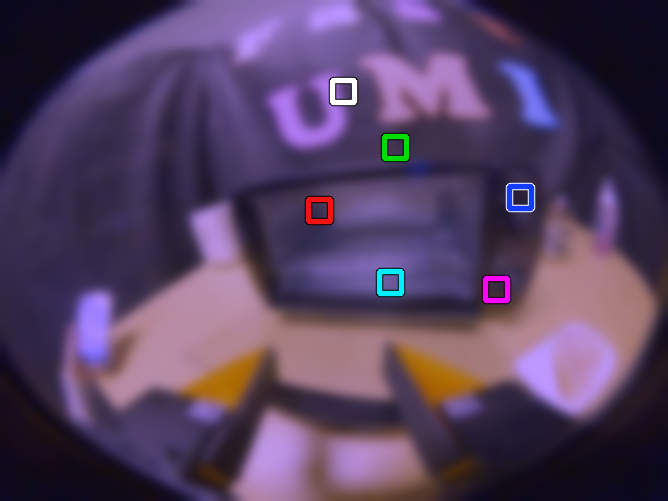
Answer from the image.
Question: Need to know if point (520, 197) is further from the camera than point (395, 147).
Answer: No

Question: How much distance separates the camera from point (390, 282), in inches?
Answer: Estimated at 11.7 inches.

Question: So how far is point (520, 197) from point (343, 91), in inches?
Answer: Around 27.2 inches.

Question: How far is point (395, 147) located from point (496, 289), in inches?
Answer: They're about 22.7 inches apart.

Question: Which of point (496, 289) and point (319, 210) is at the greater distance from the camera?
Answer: Point (319, 210), I'd say.

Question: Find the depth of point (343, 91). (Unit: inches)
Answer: Estimated at 22.6 inches.

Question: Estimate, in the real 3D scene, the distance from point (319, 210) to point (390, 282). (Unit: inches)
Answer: Straight line: 8.9 inches.

